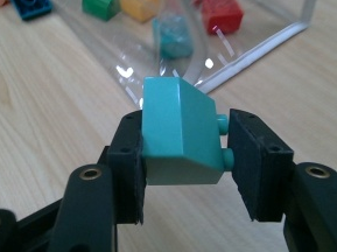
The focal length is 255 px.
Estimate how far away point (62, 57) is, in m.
0.22
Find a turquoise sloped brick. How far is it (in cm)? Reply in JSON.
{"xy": [178, 130], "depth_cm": 8.3}
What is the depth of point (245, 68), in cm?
22.2
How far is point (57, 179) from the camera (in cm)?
16.0
